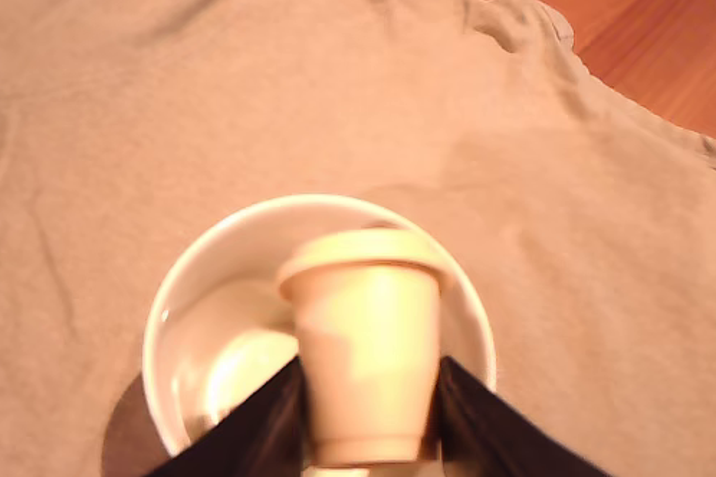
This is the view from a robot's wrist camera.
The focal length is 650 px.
**Question:** The cup seen at (361, 288) length?
**Answer:** Roughly 0.041 meters at its longest.

**Question:** In the real world, how wide is the cup seen at (361, 288)?
**Answer:** Just about 0.026 meters.

**Question:** Give the depth of the cup seen at (361, 288) relative to the camera.
**Answer:** I'd estimate 0.116 meters.

